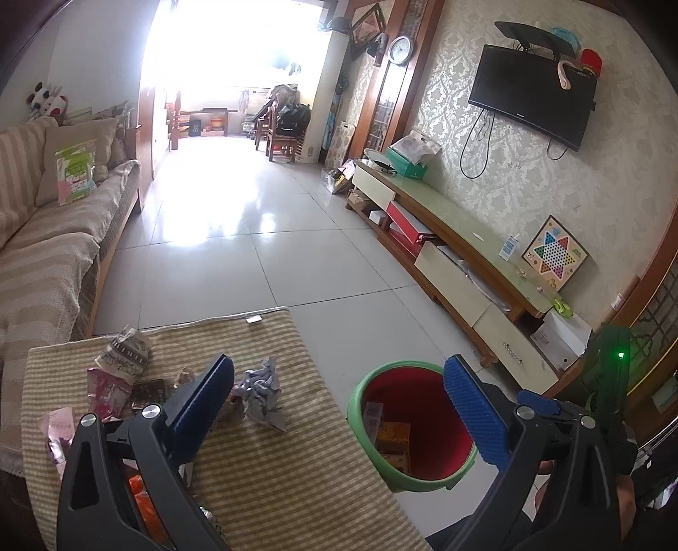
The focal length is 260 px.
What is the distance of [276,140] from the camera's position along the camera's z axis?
249.5 cm

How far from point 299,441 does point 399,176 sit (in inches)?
68.26

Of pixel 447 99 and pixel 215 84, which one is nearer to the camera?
pixel 447 99

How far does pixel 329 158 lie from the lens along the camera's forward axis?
2740 millimetres

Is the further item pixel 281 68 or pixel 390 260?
pixel 281 68

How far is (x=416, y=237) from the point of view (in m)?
1.31

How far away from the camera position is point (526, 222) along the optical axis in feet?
3.68

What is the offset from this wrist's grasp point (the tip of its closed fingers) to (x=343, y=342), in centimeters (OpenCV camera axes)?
(1.3, 18.7, 86.9)

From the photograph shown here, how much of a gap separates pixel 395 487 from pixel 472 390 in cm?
31.5

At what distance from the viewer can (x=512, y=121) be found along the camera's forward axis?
1020mm

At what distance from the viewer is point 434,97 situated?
1.44 meters

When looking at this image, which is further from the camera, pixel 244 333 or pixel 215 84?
pixel 215 84

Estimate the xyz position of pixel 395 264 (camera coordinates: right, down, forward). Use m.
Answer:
(0.334, -0.127, 1.533)

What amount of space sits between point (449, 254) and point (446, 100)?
3.812ft

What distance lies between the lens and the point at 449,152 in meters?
1.48

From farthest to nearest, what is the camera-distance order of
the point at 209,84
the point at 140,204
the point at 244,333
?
the point at 209,84
the point at 140,204
the point at 244,333

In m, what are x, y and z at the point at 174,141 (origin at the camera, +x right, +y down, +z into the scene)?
(-2.121, -1.844, 2.465)

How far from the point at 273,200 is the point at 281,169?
836 millimetres

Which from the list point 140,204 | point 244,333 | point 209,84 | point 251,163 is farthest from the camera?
point 209,84

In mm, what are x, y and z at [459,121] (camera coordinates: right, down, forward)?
(789, -1084, 1333)

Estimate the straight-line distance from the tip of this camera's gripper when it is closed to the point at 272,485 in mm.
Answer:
237

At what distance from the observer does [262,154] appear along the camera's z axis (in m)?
2.79

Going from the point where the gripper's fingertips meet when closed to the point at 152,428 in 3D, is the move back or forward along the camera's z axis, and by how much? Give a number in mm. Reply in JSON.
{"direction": "back", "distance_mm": 78}

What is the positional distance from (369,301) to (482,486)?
3.135 feet

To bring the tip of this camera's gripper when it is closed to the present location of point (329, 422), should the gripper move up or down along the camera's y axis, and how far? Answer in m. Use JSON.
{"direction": "down", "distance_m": 0.147}

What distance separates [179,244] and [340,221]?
107.7cm

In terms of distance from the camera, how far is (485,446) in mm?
67
